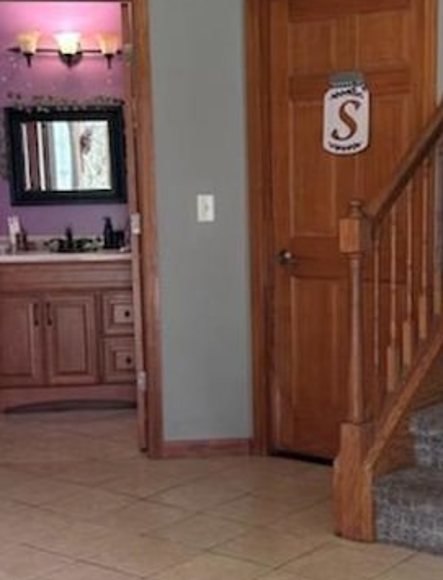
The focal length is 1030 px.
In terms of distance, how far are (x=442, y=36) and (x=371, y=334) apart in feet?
3.78

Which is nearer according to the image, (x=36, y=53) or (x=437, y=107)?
(x=437, y=107)

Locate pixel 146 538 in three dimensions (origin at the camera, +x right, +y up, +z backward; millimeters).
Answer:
(-263, -873, -3591)

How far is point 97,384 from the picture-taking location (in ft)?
18.9

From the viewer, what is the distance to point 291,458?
4568 mm

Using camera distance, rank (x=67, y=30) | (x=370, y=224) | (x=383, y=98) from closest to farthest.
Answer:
(x=370, y=224)
(x=383, y=98)
(x=67, y=30)

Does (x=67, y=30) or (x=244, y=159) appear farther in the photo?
(x=67, y=30)

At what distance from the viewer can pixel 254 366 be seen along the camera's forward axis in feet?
15.2

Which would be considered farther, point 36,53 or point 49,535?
point 36,53

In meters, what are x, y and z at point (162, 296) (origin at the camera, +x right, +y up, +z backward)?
(-0.26, -0.03, -4.56)

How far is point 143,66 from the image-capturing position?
4.48 m

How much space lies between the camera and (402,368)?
12.3ft

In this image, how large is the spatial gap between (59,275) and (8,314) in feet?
1.16

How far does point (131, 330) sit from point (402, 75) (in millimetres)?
2327

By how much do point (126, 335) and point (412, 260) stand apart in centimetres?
229

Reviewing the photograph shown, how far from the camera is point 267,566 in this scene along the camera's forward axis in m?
3.28

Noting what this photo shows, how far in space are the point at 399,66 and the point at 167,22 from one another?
1.05m

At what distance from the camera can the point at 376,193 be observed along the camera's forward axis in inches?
165

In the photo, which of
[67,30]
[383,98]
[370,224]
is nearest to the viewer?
[370,224]

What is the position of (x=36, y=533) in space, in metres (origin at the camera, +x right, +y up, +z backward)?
(-0.66, -0.87, -3.69)

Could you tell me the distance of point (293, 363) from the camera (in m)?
4.55

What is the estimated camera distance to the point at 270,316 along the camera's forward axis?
15.0 ft

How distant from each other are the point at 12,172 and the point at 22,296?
36.1 inches
